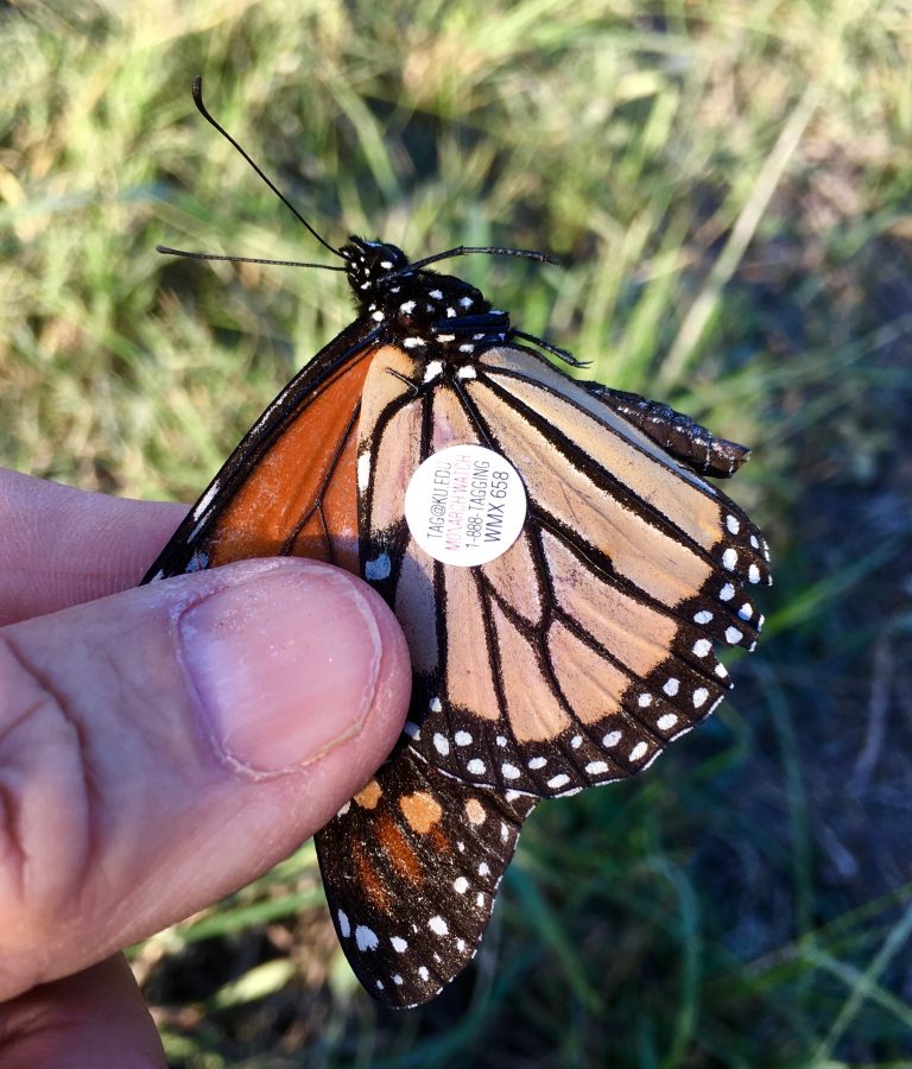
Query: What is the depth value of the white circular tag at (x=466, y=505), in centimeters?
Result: 9 cm
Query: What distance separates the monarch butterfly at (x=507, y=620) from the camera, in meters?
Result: 0.10 m
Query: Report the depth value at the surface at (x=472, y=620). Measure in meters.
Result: 0.10 m
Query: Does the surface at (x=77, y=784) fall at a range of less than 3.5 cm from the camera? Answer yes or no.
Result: no
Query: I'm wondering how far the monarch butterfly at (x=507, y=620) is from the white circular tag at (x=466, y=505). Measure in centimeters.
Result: 1 cm
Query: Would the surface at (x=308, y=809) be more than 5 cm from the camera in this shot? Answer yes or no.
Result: yes
